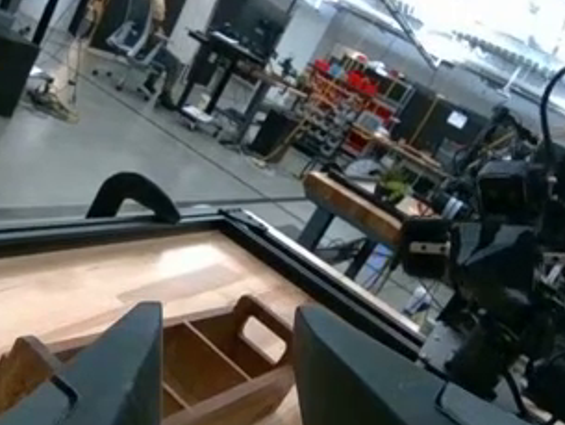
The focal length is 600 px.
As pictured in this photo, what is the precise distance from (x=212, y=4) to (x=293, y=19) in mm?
673

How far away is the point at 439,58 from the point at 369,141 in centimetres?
95.9

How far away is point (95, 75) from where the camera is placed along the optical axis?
4608 mm

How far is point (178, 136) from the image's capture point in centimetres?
469.2

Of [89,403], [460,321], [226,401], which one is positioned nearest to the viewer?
[89,403]

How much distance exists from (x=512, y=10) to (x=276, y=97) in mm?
1775

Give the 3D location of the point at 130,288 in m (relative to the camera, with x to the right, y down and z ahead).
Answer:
(-0.144, 0.072, 0.554)

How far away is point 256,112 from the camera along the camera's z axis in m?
4.595

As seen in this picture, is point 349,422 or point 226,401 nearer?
point 349,422

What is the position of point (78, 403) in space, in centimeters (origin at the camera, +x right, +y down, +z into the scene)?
(-2.3, 2.2, 6.5)

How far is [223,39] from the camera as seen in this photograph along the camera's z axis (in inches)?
179.15

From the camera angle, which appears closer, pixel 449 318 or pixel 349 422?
pixel 349 422

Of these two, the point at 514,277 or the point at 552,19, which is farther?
the point at 552,19

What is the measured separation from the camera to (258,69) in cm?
460.3

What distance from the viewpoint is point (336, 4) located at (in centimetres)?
484.6

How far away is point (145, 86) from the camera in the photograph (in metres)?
4.684

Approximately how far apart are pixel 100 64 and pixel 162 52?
478 millimetres

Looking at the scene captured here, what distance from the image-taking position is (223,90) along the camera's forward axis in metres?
4.685

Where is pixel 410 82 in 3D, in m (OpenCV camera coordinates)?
(0.909, -0.946, 4.618)

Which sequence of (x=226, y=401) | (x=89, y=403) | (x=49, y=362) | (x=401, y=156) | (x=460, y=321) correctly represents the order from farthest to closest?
1. (x=401, y=156)
2. (x=460, y=321)
3. (x=226, y=401)
4. (x=49, y=362)
5. (x=89, y=403)

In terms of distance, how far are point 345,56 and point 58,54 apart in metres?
2.143

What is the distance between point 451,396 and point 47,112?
12.618 ft

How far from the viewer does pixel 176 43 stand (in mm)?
4672
